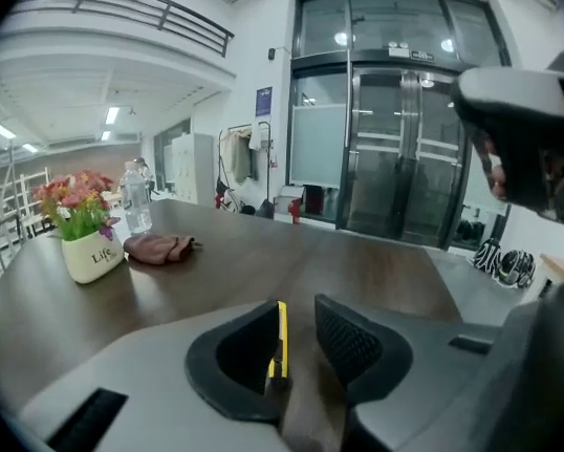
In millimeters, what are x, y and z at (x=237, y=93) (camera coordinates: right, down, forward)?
(-783, -2187, 2135)

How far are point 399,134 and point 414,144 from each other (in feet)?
0.726

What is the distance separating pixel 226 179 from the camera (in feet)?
8.572

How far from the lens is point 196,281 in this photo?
222 millimetres

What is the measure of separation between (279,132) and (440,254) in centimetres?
287.3

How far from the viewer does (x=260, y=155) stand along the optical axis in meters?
2.230

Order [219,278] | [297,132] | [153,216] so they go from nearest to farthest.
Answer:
[219,278] → [153,216] → [297,132]

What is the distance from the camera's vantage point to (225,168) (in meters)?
2.183

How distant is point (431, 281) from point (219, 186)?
9.183 feet

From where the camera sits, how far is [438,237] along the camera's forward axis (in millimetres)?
1593

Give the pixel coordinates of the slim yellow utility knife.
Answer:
[279, 337]

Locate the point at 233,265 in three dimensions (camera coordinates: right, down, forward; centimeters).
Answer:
(-8.4, 6.9, 26.5)

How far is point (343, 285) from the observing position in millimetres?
215

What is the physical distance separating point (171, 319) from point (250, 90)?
115.31 inches

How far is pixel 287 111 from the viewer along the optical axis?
2065 mm

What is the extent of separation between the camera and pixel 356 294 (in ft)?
0.644

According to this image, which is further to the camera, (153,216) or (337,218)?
(337,218)

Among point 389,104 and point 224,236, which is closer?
point 224,236
